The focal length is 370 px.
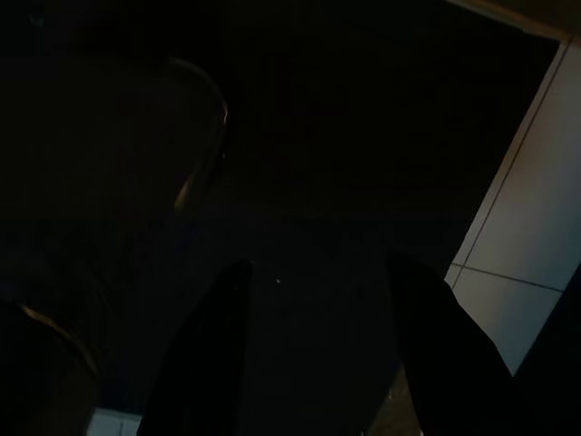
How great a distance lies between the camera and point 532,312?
2.692 ft

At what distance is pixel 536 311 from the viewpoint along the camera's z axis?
820 mm

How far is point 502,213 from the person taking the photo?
2.386 ft

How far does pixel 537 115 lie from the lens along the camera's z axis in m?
0.663

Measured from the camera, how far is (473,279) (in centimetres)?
77.1

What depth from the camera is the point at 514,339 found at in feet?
2.743
